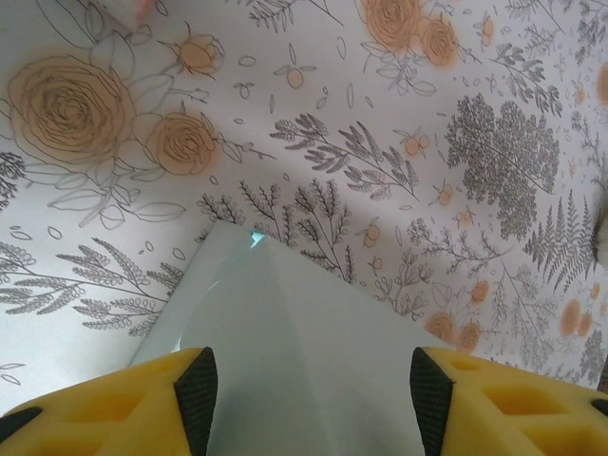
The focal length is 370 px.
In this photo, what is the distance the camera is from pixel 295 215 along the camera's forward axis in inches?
7.68

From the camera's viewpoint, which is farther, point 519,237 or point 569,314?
point 569,314

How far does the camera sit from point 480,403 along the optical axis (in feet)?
0.206

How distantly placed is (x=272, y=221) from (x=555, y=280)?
1.038 ft

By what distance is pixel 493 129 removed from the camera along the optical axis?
273mm

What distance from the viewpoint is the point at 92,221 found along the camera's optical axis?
0.146 meters

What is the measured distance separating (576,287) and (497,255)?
16.0 cm

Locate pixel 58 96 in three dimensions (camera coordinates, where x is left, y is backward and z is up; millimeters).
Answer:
(92, -135, 49)

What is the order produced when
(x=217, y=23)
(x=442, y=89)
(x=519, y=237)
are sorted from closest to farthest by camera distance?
(x=217, y=23), (x=442, y=89), (x=519, y=237)

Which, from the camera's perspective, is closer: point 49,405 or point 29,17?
point 49,405

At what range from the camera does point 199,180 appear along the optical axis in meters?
0.167

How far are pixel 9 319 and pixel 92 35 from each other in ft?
0.364

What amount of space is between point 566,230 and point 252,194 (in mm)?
329

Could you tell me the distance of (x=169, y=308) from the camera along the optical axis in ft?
0.535

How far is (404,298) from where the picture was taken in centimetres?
24.8

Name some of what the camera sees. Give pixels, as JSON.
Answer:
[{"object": "pale box panel", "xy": [304, 342]}]

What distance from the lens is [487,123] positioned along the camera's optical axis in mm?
268

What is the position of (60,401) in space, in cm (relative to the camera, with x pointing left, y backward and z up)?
(4.4, -6.5, -3.1)
